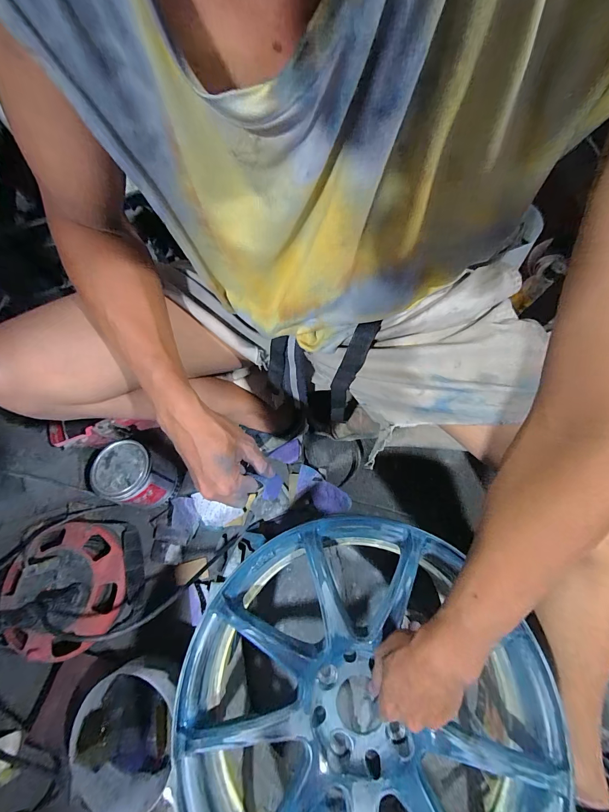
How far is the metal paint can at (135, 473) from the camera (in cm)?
60.0
